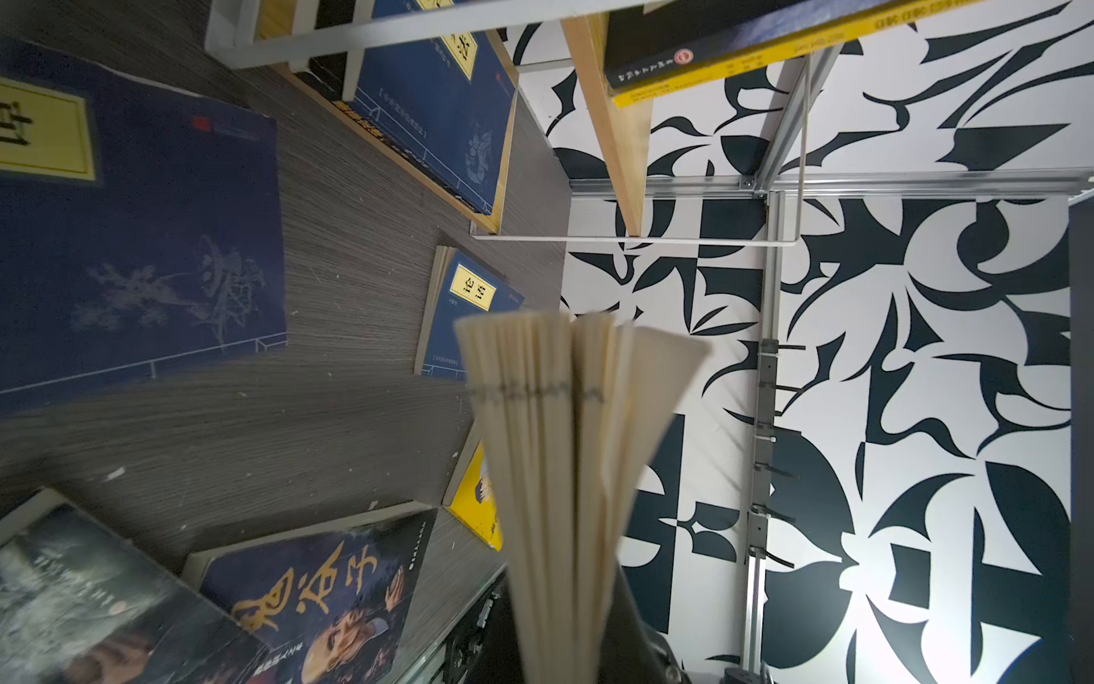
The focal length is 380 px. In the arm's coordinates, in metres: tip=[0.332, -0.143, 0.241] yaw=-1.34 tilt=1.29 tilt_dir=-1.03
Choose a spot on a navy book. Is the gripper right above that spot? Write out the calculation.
Navy book: at (142, 257)
Spot straight below the gripper: (25, 432)
Error right in the picture ≈ 0.038 m
Error up in the picture ≈ 0.066 m
Picture right, in the arm's axes = (cos(yaw), sin(yaw)) = (cos(-1.34), sin(-1.34)) = (0.229, -0.973)
Picture up, in the arm's axes = (-sin(yaw), cos(yaw)) = (0.973, 0.229)
Move = error right × picture right + error up × picture up = 0.038 × (0.229, -0.973) + 0.066 × (0.973, 0.229) = (0.073, -0.022) m
New position = tip + move = (0.332, -0.143) + (0.073, -0.022) = (0.405, -0.165) m
Distance to move = √(0.073² + (-0.022)²) = 0.076 m
Lined up (within 0.02 m)? 0.076 ≥ 0.02, so no
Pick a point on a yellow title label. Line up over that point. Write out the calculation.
Yellow title label: at (469, 286)
Spot straight below the gripper: (25, 432)
Error right in the picture ≈ 0.319 m
Error up in the picture ≈ 0.036 m
Picture right, in the arm's axes = (cos(yaw), sin(yaw)) = (cos(-1.34), sin(-1.34)) = (0.229, -0.973)
Picture up, in the arm's axes = (-sin(yaw), cos(yaw)) = (0.973, 0.229)
Move = error right × picture right + error up × picture up = 0.319 × (0.229, -0.973) + 0.036 × (0.973, 0.229) = (0.108, -0.302) m
New position = tip + move = (0.332, -0.143) + (0.108, -0.302) = (0.440, -0.445) m
Distance to move = √(0.108² + (-0.302)²) = 0.321 m
Lined up before the move (within 0.02 m)? 0.321 ≥ 0.02, so no
